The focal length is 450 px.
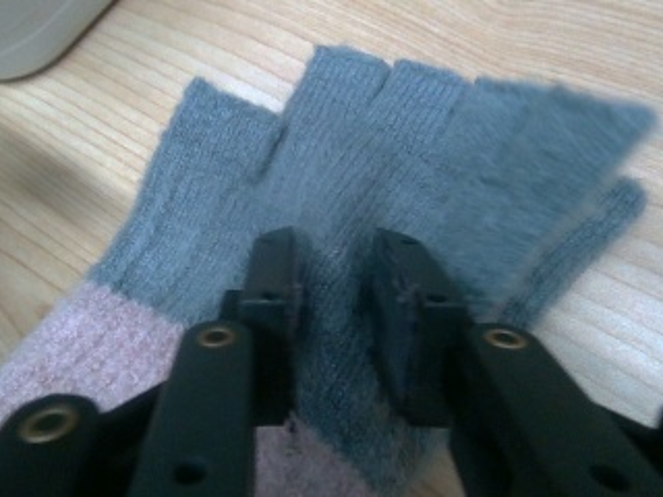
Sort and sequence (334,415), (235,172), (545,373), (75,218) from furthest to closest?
1. (75,218)
2. (235,172)
3. (334,415)
4. (545,373)

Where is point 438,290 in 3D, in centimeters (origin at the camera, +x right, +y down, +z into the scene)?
(1.7, 0.7, 7.7)

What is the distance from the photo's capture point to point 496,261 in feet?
0.33

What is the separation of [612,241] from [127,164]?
144 mm

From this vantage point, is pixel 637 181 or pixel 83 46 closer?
pixel 637 181

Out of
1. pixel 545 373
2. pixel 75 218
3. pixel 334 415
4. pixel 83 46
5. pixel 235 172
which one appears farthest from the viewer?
pixel 83 46

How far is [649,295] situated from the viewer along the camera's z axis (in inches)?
4.81

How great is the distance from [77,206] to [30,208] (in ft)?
0.06

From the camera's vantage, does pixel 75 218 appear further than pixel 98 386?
Yes

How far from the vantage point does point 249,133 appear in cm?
12.6

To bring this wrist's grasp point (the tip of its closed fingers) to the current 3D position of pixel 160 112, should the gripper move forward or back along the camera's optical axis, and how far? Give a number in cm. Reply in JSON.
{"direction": "forward", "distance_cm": 4.3}

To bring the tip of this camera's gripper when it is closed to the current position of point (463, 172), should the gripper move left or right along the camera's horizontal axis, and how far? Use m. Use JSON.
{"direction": "right", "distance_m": 0.034}

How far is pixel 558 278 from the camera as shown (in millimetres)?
102

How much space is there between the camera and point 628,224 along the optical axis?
0.404ft

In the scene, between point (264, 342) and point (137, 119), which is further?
point (137, 119)

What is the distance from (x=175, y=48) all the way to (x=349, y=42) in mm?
66

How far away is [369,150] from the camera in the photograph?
0.402ft

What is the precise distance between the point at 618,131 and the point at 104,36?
18.2 centimetres

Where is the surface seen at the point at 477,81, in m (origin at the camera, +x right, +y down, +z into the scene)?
(0.042, -0.048, 0.133)

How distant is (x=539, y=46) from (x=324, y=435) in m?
0.14

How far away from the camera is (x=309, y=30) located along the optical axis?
0.16 meters

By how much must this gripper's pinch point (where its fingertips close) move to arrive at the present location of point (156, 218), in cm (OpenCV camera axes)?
(-4.6, -1.5, 0.6)

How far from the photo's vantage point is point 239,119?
128 millimetres

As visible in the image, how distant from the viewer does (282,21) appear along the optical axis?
0.17m

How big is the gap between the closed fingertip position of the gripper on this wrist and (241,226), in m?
0.03

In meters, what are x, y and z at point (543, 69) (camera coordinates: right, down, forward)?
(0.067, -0.057, 0.149)

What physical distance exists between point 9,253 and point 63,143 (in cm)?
4.4
